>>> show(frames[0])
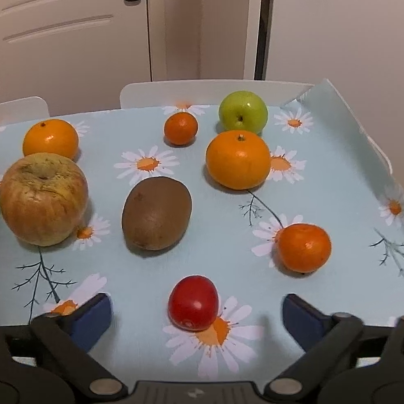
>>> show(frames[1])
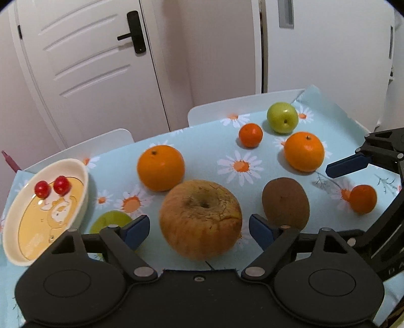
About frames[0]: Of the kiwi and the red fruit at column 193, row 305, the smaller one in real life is the red fruit.
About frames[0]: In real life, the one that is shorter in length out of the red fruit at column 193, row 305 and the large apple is the red fruit.
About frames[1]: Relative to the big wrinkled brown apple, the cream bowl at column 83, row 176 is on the left in the image.
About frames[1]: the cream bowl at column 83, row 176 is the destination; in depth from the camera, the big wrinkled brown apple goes farther
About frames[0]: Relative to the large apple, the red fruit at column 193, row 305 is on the right in the image.
